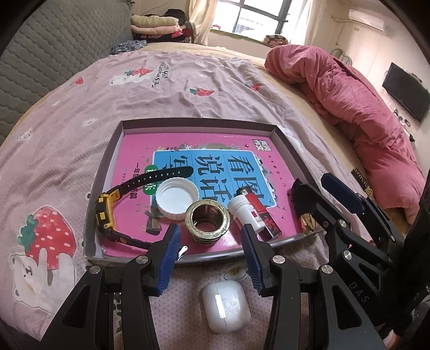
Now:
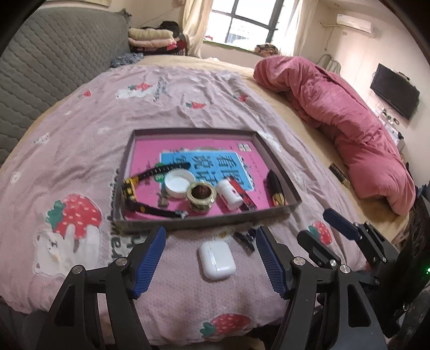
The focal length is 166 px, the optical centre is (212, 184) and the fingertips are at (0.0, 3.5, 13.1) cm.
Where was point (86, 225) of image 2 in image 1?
[58, 252]
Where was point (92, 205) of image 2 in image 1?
[65, 224]
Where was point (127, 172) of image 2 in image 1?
[109, 179]
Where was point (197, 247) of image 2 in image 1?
[201, 289]
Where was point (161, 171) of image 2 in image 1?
[152, 179]
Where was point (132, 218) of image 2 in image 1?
[112, 250]
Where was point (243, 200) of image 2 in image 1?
[265, 225]
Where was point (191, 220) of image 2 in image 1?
[194, 258]
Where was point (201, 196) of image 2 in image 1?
[208, 219]
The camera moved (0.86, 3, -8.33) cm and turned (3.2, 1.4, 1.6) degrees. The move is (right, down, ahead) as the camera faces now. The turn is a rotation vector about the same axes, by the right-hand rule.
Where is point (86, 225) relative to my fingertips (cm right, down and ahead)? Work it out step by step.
Same point in image 1: (58, 252)
Lens distortion: too large to triangulate
Depth: about 19.4 cm
Right of the camera: about -19.2 cm
Down from the camera: about 6.2 cm
From the fingertips = (right, down, depth) - fingertips = (-19.2, 6.2, 19.4) - (0.0, 3.5, 13.1) = (-19.2, 2.7, 6.3) cm
Between the fingers? no
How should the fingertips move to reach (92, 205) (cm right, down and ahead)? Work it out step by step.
Same point in image 1: (65, 224)
Lens distortion: too large to triangulate
Depth: about 21.9 cm
Right of the camera: about -19.6 cm
Down from the camera: about 3.4 cm
From the fingertips = (right, down, depth) - fingertips = (-19.6, 3.4, 21.9) - (0.0, 3.5, 13.1) = (-19.6, -0.1, 8.8) cm
Between the fingers? no
